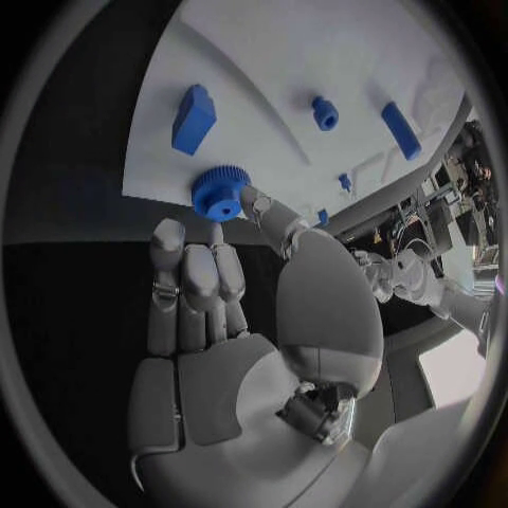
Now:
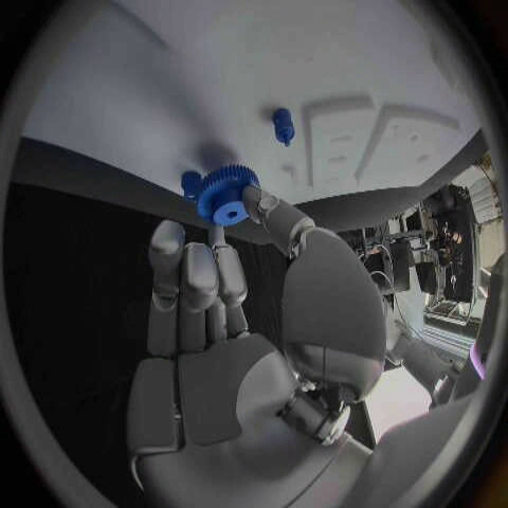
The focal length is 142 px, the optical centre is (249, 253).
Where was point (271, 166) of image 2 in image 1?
[333, 196]
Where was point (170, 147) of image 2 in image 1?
[285, 202]
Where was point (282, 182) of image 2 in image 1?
[337, 201]
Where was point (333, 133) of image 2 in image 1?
[367, 173]
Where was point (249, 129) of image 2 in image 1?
[327, 185]
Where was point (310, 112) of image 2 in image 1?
[356, 171]
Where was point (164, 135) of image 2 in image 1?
[285, 198]
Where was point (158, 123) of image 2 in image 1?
[286, 193]
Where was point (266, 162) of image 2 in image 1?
[331, 195]
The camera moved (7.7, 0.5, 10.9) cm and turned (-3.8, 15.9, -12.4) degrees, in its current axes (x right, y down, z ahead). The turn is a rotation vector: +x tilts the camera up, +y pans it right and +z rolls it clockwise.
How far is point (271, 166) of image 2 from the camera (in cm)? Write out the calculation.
Match in image 1: (333, 196)
Lens distortion: too large to triangulate
Depth by eye ≈ 14.4 cm
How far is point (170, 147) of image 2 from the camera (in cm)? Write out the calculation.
Match in image 1: (285, 202)
Lens distortion: too large to triangulate
Depth by eye ≈ 9.7 cm
